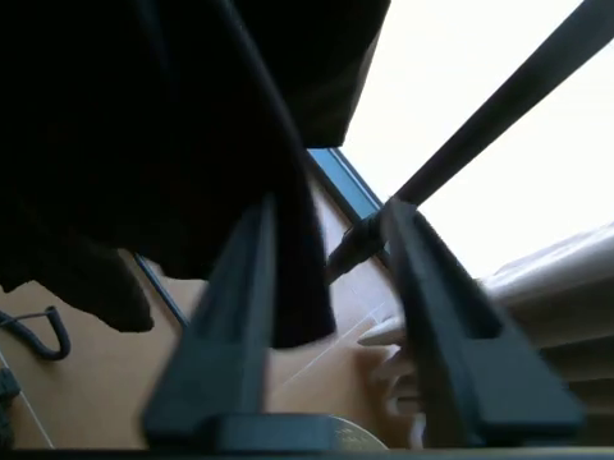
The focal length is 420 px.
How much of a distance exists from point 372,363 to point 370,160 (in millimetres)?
687

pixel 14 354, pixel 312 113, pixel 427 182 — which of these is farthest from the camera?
pixel 14 354

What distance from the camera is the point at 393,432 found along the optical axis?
1194 millimetres

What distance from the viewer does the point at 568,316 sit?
67.1 cm

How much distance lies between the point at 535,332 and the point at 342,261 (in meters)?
0.53

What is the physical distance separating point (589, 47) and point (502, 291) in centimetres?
67.3

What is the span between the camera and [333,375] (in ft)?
3.88

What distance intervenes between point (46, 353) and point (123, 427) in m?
0.25

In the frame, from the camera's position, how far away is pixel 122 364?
99.7 centimetres

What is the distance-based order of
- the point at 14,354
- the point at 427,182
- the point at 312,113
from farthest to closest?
the point at 14,354 → the point at 312,113 → the point at 427,182

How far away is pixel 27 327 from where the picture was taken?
96.2 cm

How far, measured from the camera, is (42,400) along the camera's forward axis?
36.34 inches

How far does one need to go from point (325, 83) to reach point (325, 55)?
0.120 ft

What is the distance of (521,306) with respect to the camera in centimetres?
73.9

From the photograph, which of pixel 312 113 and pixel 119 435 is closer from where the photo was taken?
pixel 312 113

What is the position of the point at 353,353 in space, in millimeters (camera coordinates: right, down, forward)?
(139, 366, 1220)

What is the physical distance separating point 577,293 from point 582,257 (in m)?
0.07

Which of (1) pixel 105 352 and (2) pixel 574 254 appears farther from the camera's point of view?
(1) pixel 105 352

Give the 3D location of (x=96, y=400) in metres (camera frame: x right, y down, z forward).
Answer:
(-0.496, 0.403, 0.955)

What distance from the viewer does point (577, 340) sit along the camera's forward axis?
67.8 centimetres

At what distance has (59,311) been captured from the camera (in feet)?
3.27

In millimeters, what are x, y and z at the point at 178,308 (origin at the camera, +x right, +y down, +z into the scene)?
(-336, 206, 1072)

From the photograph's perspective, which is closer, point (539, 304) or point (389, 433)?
point (539, 304)
